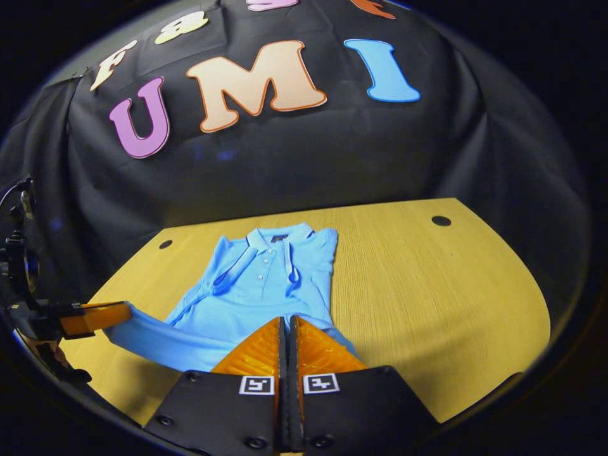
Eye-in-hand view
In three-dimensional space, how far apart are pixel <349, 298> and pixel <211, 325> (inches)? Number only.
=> 9.2
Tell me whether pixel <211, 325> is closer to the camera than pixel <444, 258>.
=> yes
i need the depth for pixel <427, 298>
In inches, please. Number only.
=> 10.5
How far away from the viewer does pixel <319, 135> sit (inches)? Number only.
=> 19.6
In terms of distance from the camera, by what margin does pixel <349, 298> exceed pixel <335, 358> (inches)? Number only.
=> 8.6
